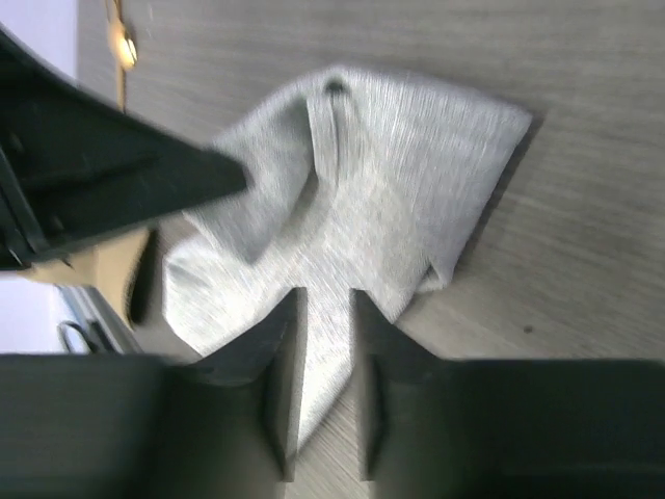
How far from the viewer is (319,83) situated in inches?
6.77

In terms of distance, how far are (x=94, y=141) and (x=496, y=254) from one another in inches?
6.27

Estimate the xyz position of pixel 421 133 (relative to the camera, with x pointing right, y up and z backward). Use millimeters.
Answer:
(33, 43, -151)

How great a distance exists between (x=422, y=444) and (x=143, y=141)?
0.502 feet

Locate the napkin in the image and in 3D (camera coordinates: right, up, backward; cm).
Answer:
[394, 177], at (2.5, 2.9, -16.6)

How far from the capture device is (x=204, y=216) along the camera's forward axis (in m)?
0.176

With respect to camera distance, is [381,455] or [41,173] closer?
[381,455]

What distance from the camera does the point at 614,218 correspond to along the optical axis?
0.424 ft

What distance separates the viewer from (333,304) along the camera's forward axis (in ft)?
0.688

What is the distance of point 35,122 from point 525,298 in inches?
7.46

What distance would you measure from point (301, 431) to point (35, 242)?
0.571ft

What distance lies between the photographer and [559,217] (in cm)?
14.1

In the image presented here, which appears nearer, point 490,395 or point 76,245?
point 490,395

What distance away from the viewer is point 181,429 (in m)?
0.045

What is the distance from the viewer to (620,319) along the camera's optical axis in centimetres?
13.0

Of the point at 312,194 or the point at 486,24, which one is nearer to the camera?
the point at 486,24

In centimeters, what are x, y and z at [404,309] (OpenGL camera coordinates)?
(3.2, -2.7, -18.5)

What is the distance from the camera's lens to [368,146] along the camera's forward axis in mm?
177
